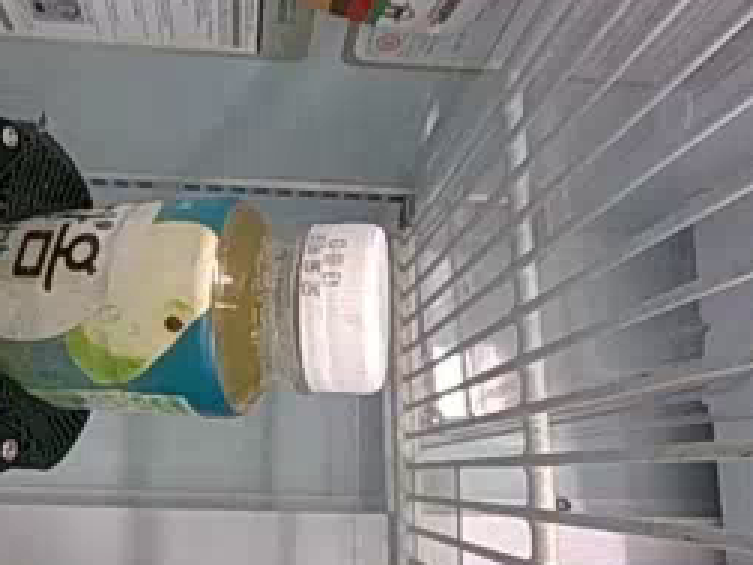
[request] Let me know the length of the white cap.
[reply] 3.6 cm.
